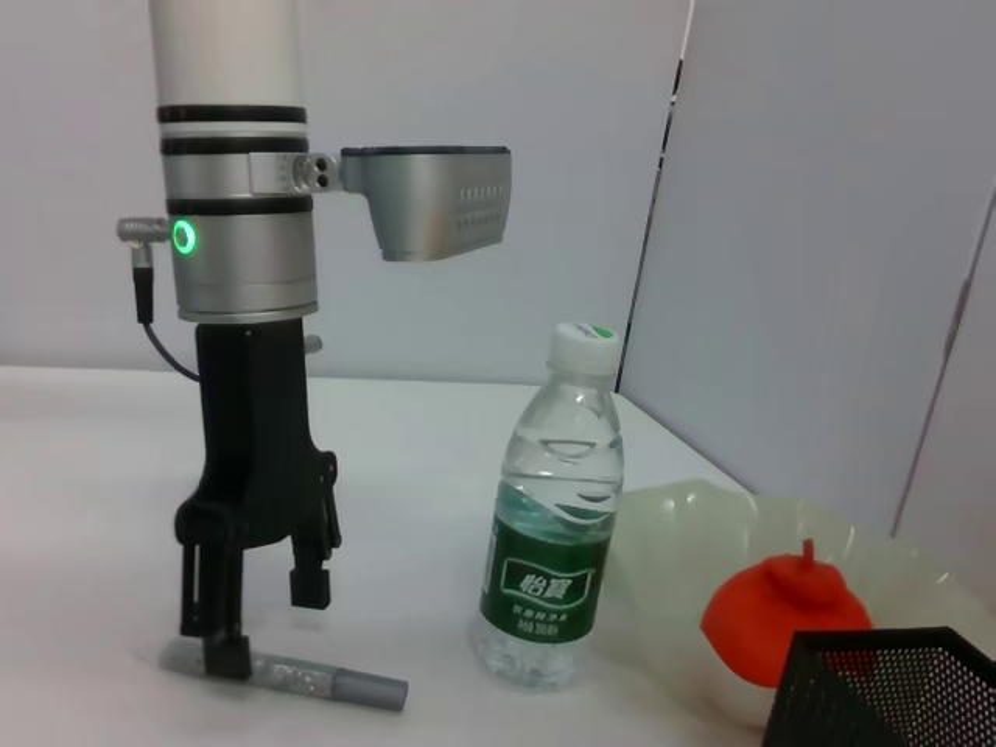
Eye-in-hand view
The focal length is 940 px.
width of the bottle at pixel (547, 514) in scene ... 5.7 centimeters.
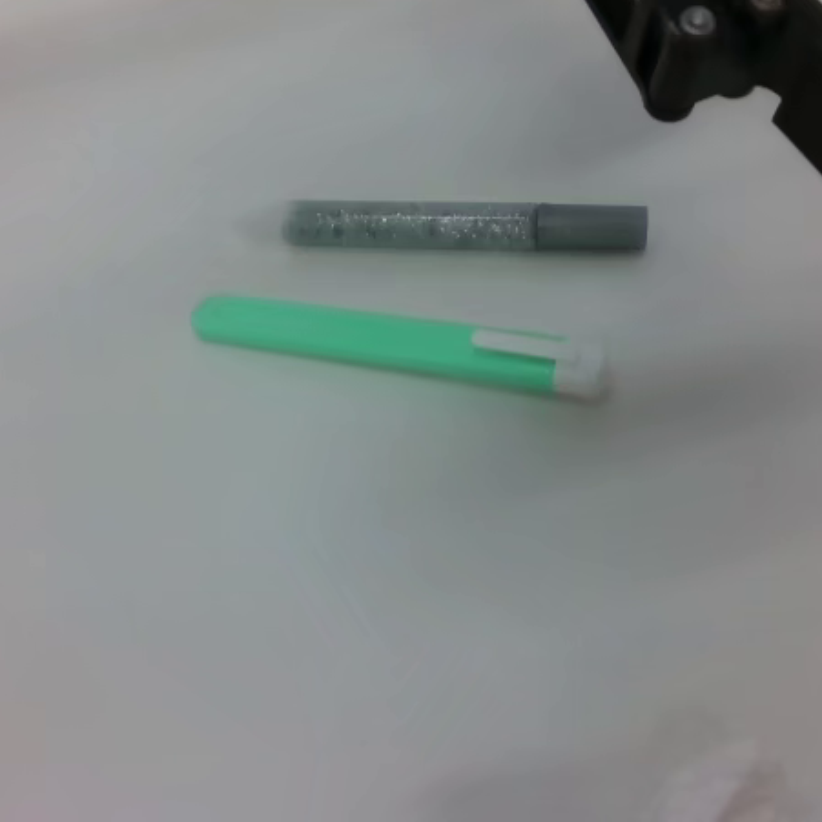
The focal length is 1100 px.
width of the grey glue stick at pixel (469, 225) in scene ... 1.5 centimeters.
